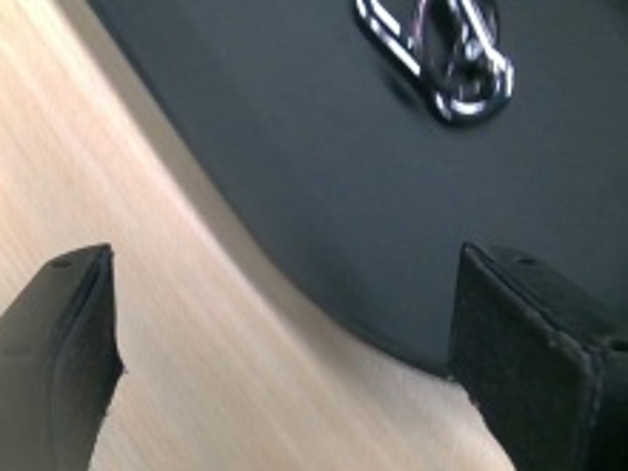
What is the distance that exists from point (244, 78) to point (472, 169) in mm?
62

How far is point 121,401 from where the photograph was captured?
151 mm

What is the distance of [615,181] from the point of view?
16.7cm

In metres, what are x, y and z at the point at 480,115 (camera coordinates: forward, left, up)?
(0.162, -0.041, 0.030)

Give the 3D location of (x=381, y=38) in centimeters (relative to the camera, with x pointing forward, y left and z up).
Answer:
(16.1, -1.6, 4.9)

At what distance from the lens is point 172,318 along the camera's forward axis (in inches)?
6.03

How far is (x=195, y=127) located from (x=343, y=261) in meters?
0.051

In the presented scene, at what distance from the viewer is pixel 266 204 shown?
15.7 cm

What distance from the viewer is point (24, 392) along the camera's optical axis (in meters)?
0.064

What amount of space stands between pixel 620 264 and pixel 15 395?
0.490ft

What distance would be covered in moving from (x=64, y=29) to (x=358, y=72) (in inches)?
2.98

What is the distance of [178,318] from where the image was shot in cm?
15.3

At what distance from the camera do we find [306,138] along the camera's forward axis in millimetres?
158

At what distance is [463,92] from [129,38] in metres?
0.085

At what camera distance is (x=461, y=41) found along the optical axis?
0.163m

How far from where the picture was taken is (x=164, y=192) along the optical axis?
15.4cm

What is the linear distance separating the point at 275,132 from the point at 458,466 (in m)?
0.096

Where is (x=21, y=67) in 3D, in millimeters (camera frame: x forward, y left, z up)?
(151, 75, 43)
